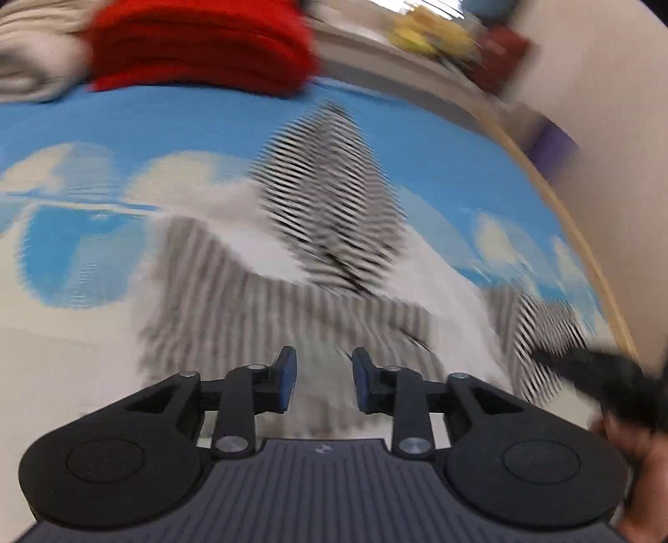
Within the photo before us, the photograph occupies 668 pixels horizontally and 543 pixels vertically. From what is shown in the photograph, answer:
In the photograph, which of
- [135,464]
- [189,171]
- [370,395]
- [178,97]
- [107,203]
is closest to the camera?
[135,464]

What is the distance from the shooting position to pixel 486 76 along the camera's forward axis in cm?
106.3

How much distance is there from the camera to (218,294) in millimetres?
320

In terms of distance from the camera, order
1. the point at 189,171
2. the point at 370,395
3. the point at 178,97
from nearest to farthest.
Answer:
the point at 370,395 < the point at 189,171 < the point at 178,97

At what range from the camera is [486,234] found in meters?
0.578

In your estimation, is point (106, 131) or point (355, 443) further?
point (106, 131)

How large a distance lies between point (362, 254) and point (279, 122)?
14.93 inches

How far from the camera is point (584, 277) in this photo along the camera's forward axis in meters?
0.647

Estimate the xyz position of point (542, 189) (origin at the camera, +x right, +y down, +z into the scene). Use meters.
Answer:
(0.754, -0.309, 0.849)

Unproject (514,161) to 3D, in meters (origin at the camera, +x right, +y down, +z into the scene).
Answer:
(0.730, -0.454, 0.970)

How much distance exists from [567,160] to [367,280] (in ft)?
4.511

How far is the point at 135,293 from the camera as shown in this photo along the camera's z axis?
30.0 cm

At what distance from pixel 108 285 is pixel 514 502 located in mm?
381

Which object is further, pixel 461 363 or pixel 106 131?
pixel 106 131

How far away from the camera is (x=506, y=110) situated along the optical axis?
3.872ft

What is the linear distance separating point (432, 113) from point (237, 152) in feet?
2.635

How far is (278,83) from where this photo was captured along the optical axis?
0.647 m

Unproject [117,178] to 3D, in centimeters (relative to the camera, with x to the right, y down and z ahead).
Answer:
(-32.0, -15.6, 38.2)

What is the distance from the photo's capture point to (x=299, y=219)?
1.399ft

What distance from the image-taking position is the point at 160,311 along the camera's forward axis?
0.298m

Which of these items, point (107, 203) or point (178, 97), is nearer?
point (107, 203)

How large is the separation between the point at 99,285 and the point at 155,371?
128 mm

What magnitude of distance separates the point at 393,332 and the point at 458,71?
136.0 cm
